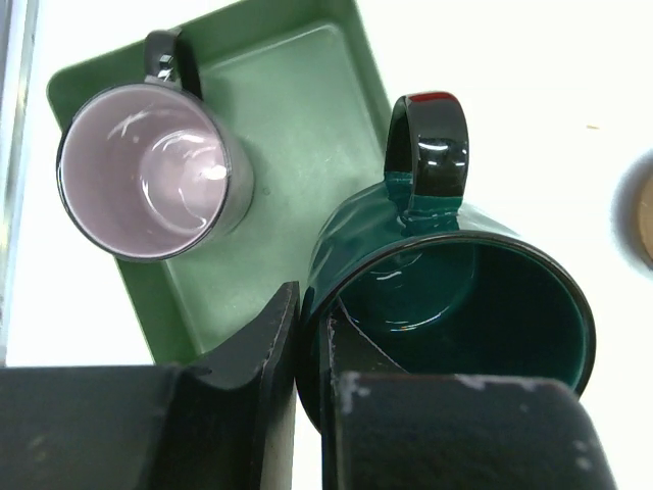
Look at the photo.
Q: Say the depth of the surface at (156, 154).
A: 0.274 metres
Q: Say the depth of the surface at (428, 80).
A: 0.278 metres
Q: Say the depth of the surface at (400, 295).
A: 0.178 metres
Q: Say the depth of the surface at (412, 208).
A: 0.118 metres
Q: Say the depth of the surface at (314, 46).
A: 0.273 metres
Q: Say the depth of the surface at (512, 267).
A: 0.147 metres
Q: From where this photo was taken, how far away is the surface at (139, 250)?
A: 0.207 metres
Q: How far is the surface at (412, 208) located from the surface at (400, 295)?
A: 0.069 metres
